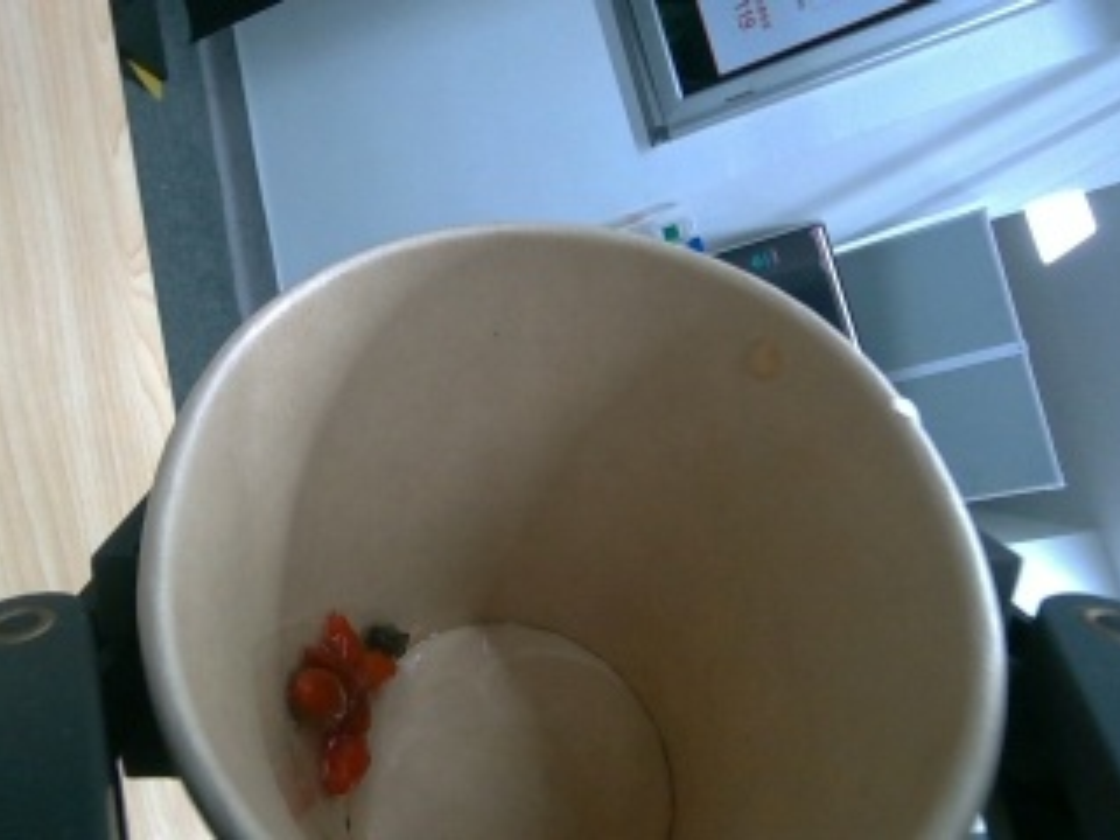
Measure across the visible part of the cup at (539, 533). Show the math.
True size: about 7.4 cm
Endpoints: (145, 533), (974, 533)
Apparent size = 974 - 145 = 829 px
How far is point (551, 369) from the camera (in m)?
0.10
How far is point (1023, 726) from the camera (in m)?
0.06
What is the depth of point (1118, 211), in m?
1.93
